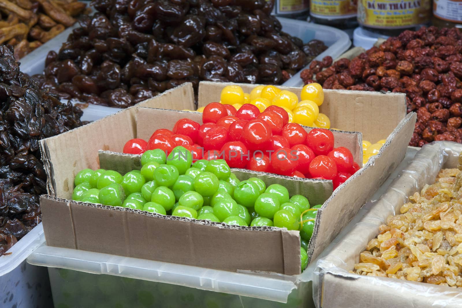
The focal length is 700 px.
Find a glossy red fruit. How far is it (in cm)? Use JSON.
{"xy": [256, 134], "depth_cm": 53.0}
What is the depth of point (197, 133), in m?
0.584
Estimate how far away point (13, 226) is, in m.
0.547
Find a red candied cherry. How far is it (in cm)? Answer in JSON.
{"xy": [303, 157], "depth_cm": 53.6}
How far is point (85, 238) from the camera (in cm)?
49.2
